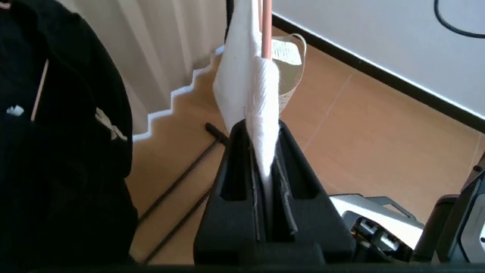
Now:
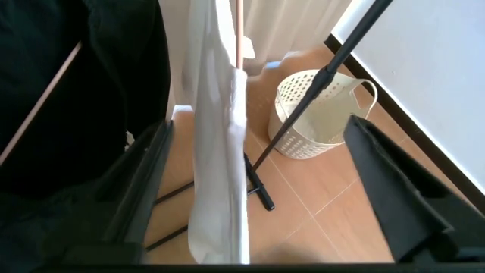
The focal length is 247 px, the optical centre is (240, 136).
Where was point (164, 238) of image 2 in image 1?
[180, 225]
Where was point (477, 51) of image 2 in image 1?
out of view
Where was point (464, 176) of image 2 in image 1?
[409, 83]
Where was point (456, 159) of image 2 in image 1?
[398, 72]
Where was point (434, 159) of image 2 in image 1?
[382, 79]
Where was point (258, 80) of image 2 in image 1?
[213, 69]
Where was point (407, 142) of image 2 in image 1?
[356, 73]
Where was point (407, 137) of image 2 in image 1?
[355, 70]
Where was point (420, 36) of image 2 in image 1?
out of view
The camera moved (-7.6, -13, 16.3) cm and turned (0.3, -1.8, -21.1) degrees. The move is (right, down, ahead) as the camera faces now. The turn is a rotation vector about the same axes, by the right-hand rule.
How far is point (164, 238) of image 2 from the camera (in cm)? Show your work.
Same point in image 1: (180, 225)
Lens distortion: small
Without the rotation = (180, 225) rotated by (-0.3, 1.8, 21.1) degrees = (160, 200)
Parallax in y = 200 − 238 = -38 px
Pixels from centre = 200 − 136 = 64 px
Depth = (focal length × move down − pixels from centre × move ahead) ÷ parallax = (247 × (-13) − 64 × 16.3) ÷ (-38) = (-3211 − 1043.2) ÷ (-38) = -4254.2 ÷ (-38) = 112.0 cm
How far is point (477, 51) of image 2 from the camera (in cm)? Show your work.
Same point in image 1: out of view, so can't triangulate
Estimated depth ≈ 113.9 cm
